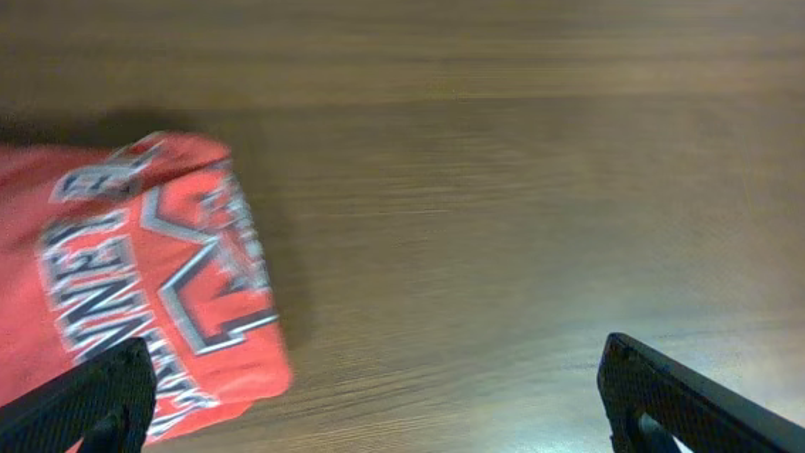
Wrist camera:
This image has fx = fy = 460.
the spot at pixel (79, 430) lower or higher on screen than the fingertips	Lower
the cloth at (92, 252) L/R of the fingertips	Left
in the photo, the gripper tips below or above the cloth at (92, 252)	Below
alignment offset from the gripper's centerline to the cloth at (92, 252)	177 millimetres to the left, then 82 millimetres down
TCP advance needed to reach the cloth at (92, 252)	167 millimetres
